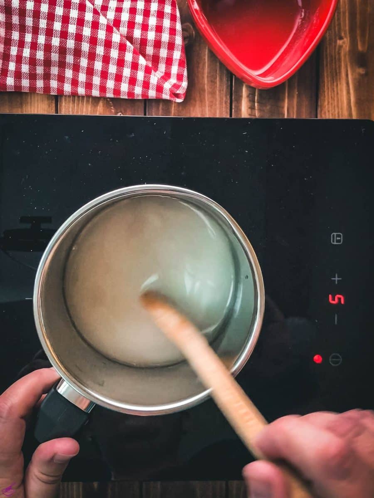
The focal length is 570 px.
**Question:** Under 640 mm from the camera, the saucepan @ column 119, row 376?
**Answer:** Yes.

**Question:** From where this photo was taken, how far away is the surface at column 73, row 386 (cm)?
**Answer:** 37.8 cm.

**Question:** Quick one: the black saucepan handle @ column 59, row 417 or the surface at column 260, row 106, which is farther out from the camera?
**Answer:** The surface at column 260, row 106.

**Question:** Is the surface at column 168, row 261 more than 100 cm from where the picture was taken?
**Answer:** No.

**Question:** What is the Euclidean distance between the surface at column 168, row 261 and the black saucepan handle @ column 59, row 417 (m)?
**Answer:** 0.143 m.

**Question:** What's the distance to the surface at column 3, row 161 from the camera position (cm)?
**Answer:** 42.5 cm.

